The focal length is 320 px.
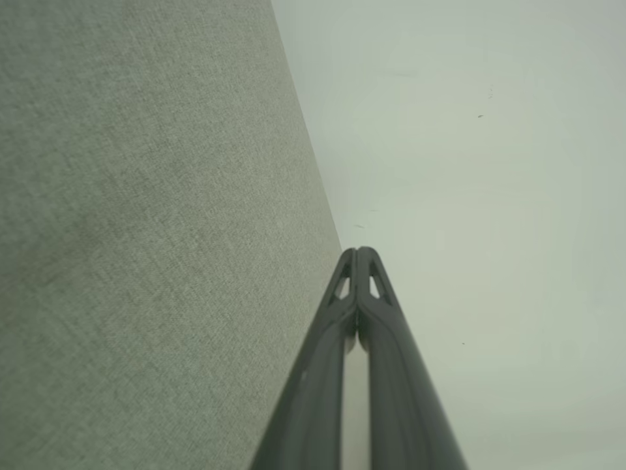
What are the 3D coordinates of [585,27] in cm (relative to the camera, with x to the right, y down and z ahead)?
(35.2, -27.2, 36.3)

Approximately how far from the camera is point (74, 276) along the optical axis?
0.138m

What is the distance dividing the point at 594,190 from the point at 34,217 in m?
0.627

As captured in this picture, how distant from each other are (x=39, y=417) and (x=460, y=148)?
51.9cm

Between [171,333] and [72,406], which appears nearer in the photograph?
[72,406]

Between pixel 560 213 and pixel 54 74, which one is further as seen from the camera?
pixel 560 213

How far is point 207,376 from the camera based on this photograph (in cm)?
19.7

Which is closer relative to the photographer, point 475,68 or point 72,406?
point 72,406

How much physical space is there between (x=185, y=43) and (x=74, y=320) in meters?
0.185

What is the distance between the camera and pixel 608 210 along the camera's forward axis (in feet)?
1.443

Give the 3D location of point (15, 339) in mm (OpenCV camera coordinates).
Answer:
(-105, 37, 118)

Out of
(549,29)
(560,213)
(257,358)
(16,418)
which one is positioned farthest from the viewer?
(560,213)

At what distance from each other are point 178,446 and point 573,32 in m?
0.595

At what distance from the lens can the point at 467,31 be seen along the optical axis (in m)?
0.402

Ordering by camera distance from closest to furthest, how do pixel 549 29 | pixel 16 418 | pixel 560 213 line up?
1. pixel 16 418
2. pixel 549 29
3. pixel 560 213

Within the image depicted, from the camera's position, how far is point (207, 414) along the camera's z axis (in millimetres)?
192

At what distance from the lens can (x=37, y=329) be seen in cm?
12.5

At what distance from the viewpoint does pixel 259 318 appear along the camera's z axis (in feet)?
0.847

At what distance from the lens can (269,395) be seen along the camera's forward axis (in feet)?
0.840

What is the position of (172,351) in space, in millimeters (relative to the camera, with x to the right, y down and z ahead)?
(-76, 63, 177)

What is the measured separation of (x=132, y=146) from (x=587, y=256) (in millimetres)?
643

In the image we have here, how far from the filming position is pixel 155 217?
178 mm

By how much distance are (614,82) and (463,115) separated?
20.6cm
